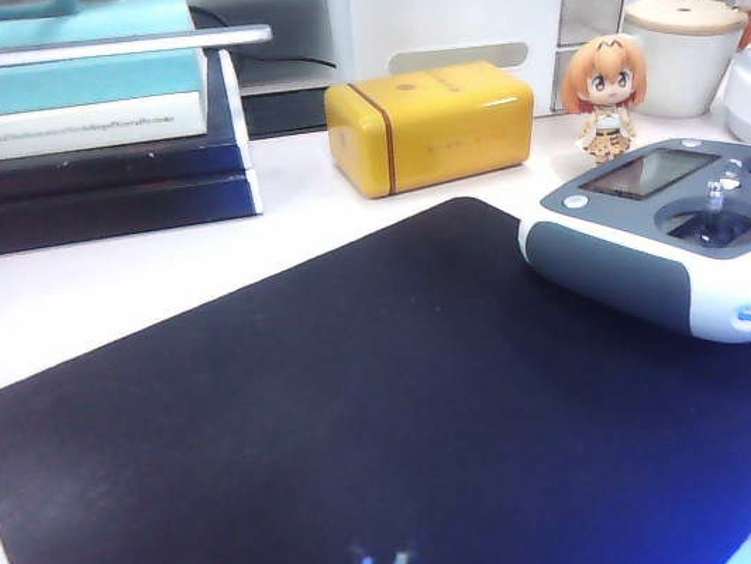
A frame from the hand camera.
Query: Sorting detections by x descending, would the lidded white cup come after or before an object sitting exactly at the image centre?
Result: before
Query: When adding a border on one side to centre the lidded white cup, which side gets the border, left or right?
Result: right
